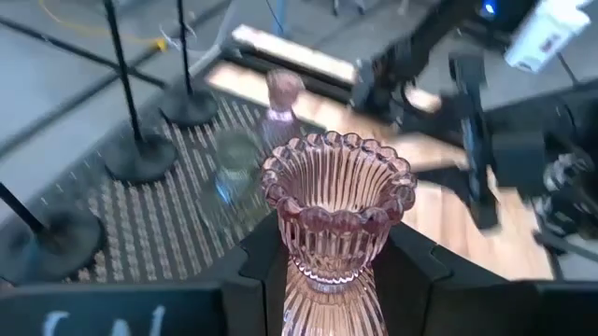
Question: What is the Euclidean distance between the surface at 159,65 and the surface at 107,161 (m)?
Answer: 1.958 metres

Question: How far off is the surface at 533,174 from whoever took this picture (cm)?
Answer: 23.0 centimetres

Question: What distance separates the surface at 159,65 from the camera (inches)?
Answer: 77.5 inches

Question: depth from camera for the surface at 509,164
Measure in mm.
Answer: 233 millimetres

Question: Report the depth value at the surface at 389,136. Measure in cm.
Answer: 63.8 centimetres

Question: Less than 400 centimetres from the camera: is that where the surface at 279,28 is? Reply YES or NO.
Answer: YES

